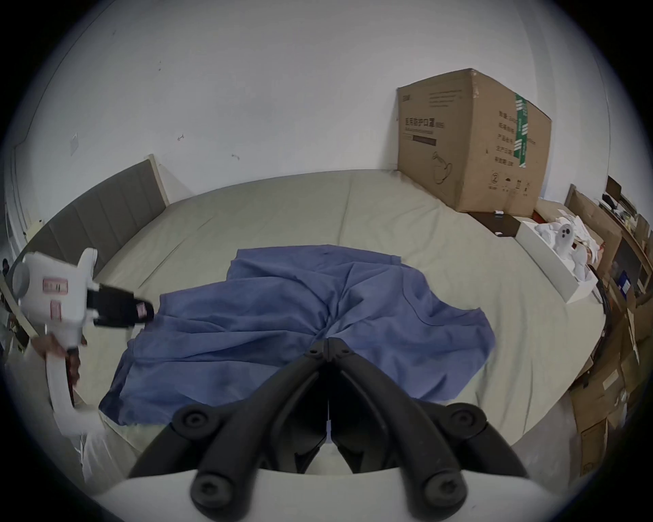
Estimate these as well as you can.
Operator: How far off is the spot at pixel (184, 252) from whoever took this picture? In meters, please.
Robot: 0.453 m.
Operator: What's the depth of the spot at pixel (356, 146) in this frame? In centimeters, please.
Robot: 93.3 cm.
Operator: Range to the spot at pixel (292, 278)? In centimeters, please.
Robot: 31.7 cm.
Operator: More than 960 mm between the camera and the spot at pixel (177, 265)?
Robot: No.
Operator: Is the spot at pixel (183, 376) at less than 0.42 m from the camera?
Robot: Yes.
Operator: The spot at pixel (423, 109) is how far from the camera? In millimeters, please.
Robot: 588 mm.
